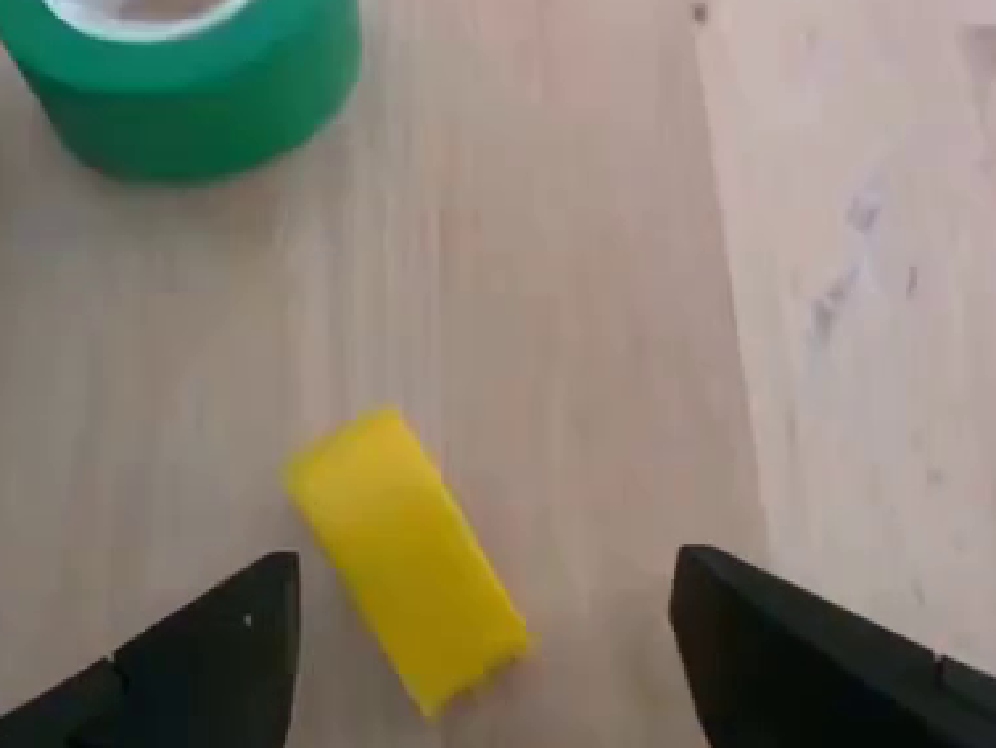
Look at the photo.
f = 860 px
What distance is the small yellow block from the camera at, in mm? No need to be exact.
107 millimeters
Edge to edge, how wide is the small yellow block, in mm? No need to be exact.
17 millimeters
Before I go further, how long is the small yellow block, in mm? No need to be exact.
37 millimeters
What distance separates the green tape at pixel column 170, row 51 from the small yellow block at pixel column 400, row 593, in mm? No need to be exact.
91 millimeters
